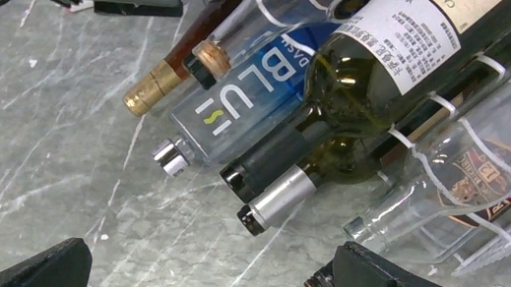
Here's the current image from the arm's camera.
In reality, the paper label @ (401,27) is 0.059 m wide.
